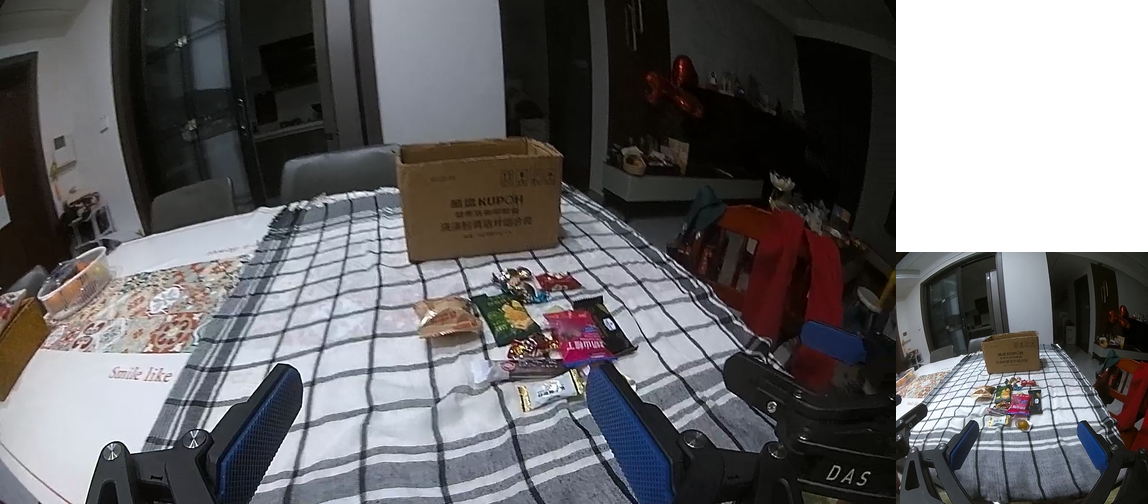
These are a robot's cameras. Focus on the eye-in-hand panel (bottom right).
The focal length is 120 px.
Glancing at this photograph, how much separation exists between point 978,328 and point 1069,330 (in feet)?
9.282

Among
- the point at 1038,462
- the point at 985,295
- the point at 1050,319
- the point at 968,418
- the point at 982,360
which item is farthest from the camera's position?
the point at 985,295

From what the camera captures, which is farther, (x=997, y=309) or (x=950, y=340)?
(x=950, y=340)

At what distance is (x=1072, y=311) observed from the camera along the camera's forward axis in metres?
3.079

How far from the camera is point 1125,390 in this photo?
1303 mm

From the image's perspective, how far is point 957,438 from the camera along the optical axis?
71 millimetres

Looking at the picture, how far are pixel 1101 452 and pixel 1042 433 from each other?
0.674 ft

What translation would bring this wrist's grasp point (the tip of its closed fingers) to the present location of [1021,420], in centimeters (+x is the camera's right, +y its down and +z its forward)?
(-0.9, 5.6, 14.2)

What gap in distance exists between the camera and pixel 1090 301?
6.502ft

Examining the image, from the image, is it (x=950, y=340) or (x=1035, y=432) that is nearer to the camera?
(x=1035, y=432)

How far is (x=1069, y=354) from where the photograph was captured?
2667 mm

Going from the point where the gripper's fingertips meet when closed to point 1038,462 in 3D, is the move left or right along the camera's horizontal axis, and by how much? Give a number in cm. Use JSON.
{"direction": "right", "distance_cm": 2.2}

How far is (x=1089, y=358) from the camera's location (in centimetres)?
240.0

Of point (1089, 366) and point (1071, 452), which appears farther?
point (1089, 366)

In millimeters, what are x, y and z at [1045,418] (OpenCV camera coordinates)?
(59, 101, 283)

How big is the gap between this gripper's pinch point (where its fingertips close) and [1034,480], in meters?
0.138

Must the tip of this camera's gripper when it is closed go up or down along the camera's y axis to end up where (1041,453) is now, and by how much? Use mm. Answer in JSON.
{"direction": "down", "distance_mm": 104}

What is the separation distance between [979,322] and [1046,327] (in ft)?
9.967

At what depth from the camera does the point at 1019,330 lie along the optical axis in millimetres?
1550

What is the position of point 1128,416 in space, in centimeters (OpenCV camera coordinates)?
(46.7, 16.2, 34.8)

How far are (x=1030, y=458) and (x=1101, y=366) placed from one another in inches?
97.25

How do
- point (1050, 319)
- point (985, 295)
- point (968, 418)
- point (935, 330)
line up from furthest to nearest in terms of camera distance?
point (985, 295) → point (935, 330) → point (1050, 319) → point (968, 418)

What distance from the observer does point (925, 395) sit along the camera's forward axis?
45.4 cm

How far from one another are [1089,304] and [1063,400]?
9.346 ft

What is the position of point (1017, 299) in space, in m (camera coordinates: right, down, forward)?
(-0.067, -1.035, 1.326)

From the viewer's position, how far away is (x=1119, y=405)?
1055mm
